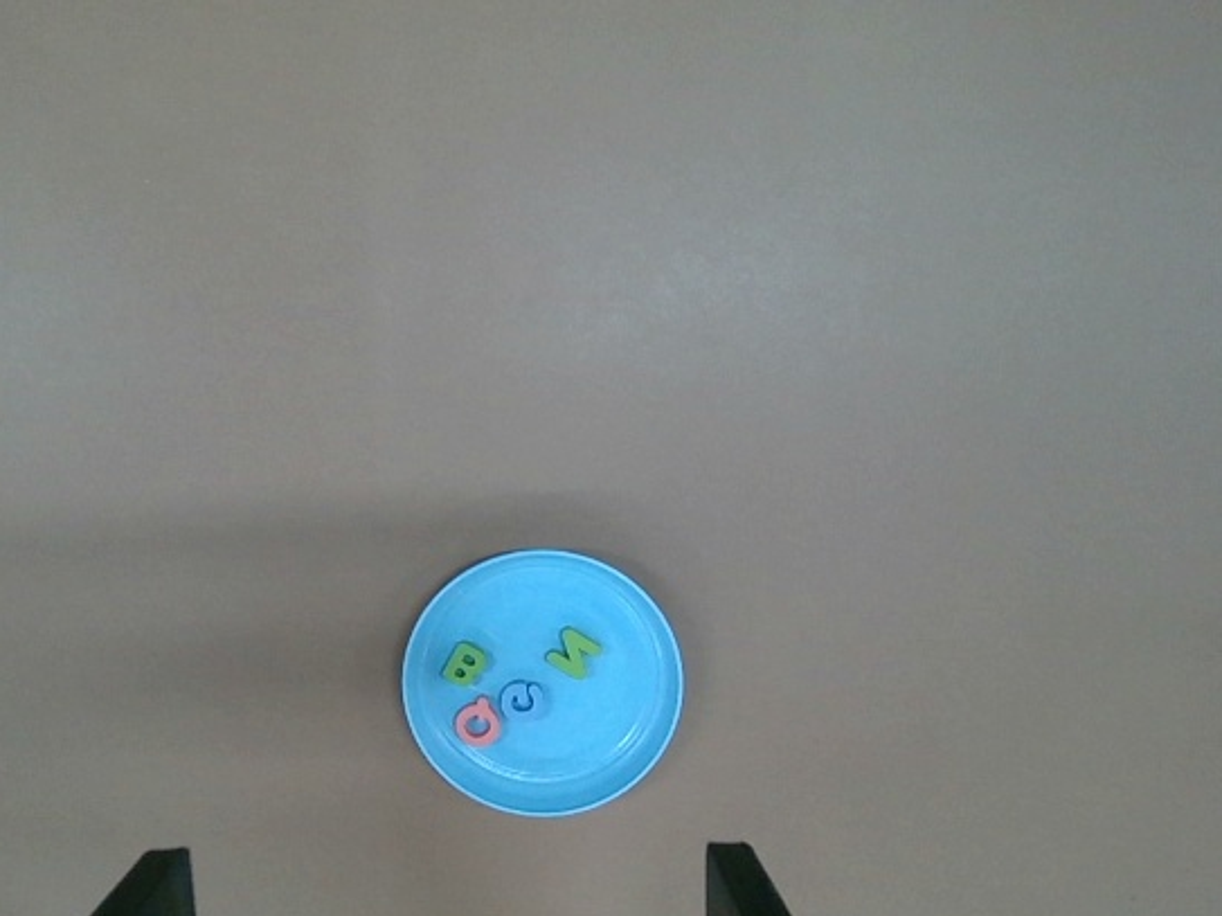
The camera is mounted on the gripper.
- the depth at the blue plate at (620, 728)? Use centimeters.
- 63.7 centimeters or so.
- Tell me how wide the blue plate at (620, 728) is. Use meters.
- It measures about 0.199 meters.
